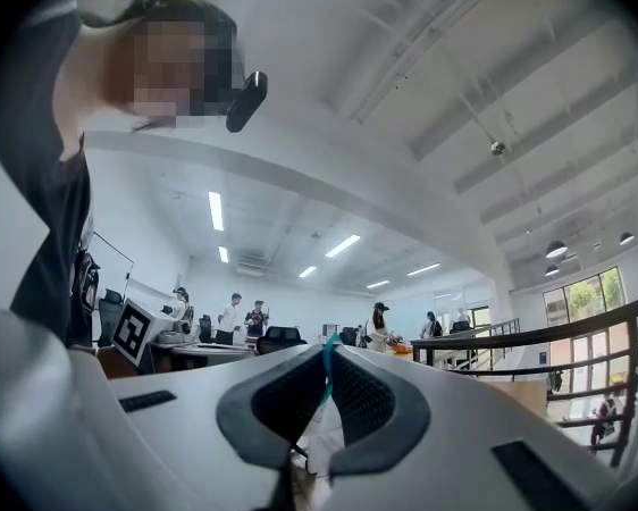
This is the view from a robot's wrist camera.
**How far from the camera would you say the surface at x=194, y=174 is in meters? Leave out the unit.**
2.72

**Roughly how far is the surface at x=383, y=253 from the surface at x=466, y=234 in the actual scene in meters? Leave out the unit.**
3.34

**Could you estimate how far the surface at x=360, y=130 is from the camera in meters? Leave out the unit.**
1.89

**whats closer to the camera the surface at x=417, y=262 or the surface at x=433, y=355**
surface at x=433, y=355

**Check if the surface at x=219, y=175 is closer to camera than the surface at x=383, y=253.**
Yep

